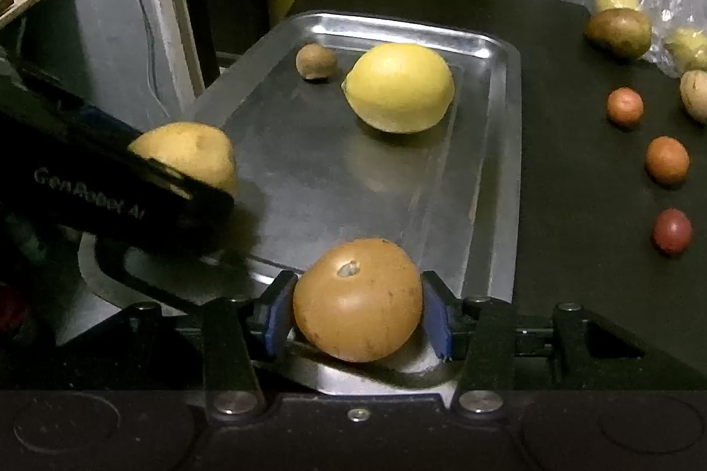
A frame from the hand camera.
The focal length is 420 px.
Query: Suppose the picture is drawn on a screen starting at its bottom row. Which shows up first, the orange-brown round fruit @ <358, 301> or the small brown fruit @ <315, 61>?
Result: the orange-brown round fruit
Query: If a sonar at the camera pinged, whose echo would come back first, the orange-brown round fruit @ <358, 301> or the small brown fruit @ <315, 61>?
Result: the orange-brown round fruit
